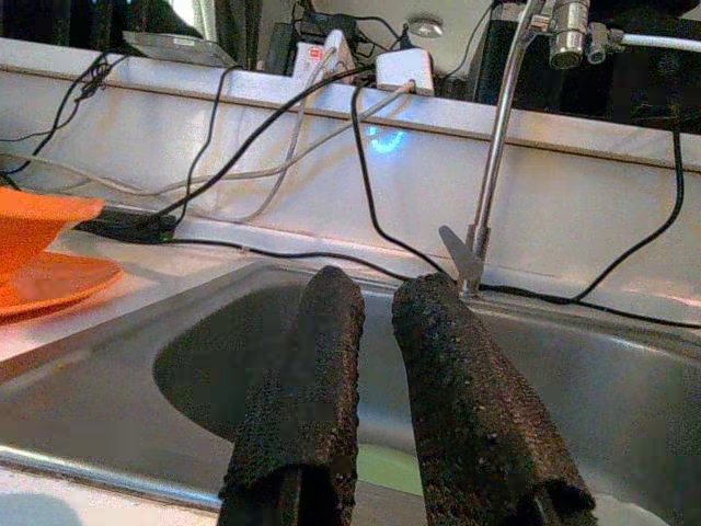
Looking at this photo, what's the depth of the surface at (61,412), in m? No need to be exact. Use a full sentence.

The distance between the lens and the surface at (61,412) is 0.17 m.

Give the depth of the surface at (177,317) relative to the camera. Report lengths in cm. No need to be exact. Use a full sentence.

The surface at (177,317) sits 31 cm from the camera.

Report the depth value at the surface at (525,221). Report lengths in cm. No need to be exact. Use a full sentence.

From the lens, the surface at (525,221) is about 57 cm away.

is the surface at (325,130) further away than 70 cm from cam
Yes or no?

no

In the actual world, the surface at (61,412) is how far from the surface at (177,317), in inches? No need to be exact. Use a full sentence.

Measured in 3D, the distance from the surface at (61,412) to the surface at (177,317) is 6 in.

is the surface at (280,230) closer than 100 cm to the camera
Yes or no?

yes

